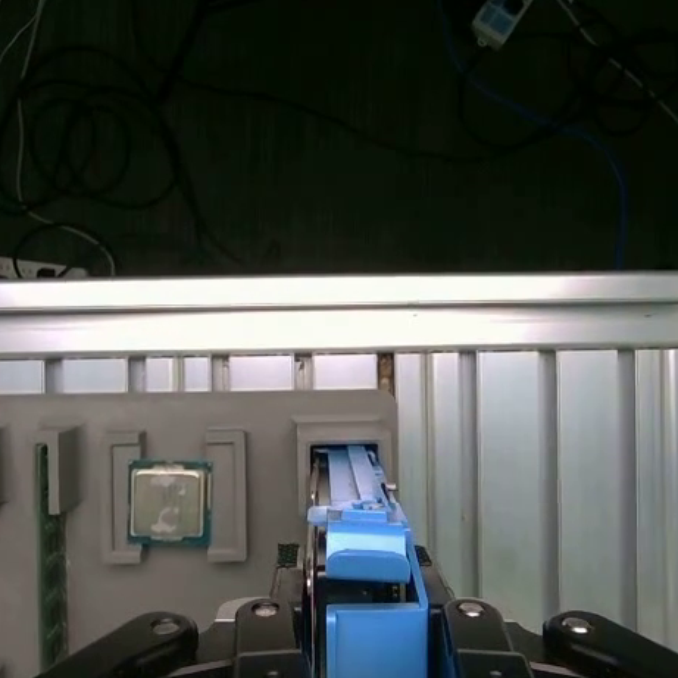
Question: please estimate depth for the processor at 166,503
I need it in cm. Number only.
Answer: 25.8

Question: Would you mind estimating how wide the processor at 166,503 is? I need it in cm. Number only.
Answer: 3.6

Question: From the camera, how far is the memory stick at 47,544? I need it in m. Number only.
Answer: 0.250

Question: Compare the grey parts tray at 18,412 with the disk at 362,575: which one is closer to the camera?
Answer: disk

